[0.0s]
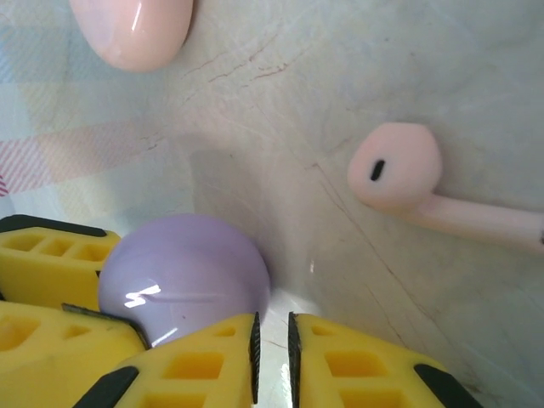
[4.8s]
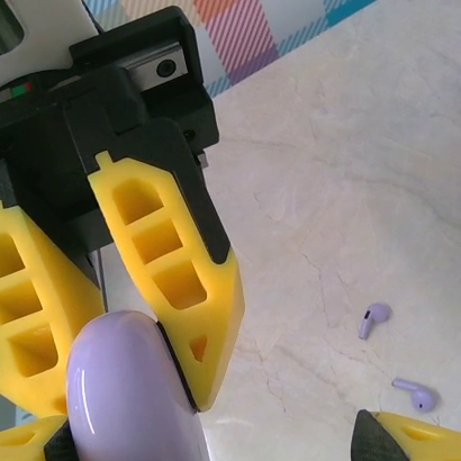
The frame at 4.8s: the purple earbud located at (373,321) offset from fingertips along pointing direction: 9.8 inches
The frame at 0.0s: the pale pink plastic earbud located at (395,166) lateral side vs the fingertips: right
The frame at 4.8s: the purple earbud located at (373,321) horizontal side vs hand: right
